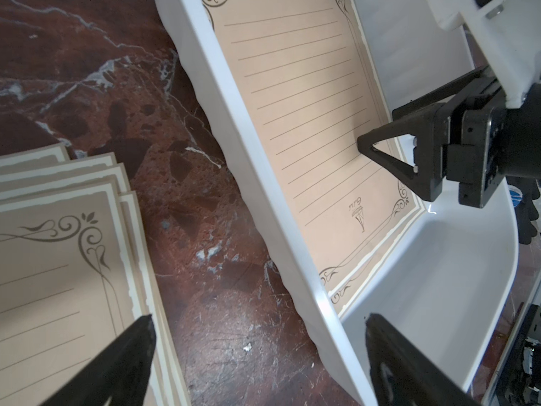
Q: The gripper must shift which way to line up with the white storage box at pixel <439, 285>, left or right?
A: right
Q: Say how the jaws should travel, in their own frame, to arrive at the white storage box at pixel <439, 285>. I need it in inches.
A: right: 7.1 inches, then down: 3.8 inches, then forward: 4.3 inches
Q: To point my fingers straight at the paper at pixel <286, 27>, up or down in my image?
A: up
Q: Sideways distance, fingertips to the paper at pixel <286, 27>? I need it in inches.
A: right: 0.9 inches
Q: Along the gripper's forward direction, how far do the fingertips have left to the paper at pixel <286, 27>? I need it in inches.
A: 7.0 inches
